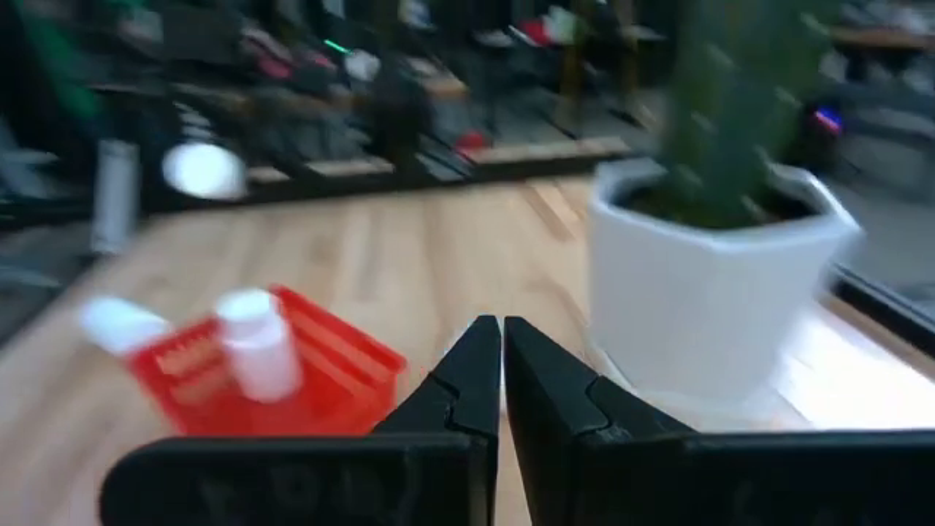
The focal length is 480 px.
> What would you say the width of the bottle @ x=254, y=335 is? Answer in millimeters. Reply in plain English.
To fit around the bottle @ x=254, y=335, the fingers should spread 43 millimeters.
